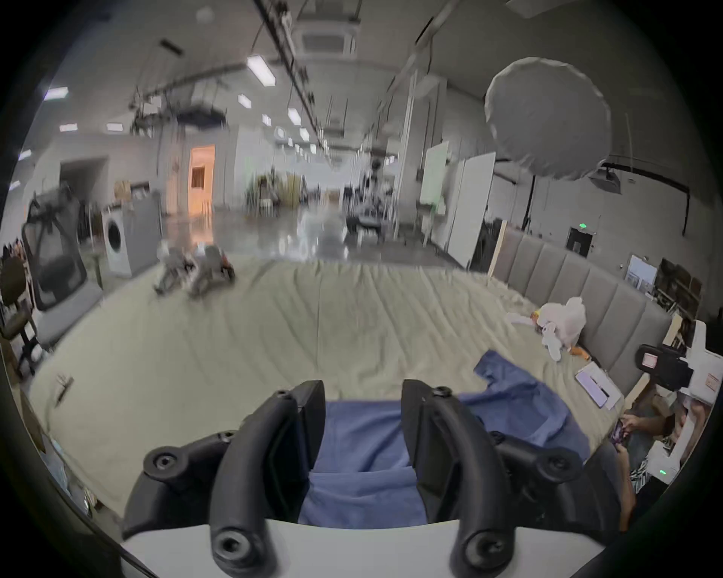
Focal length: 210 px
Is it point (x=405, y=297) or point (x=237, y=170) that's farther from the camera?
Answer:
point (x=237, y=170)
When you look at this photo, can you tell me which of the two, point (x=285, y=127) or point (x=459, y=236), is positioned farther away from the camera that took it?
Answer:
point (x=285, y=127)
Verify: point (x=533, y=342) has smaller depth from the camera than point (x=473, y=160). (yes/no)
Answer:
yes
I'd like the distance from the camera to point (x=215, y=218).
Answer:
4.58 m
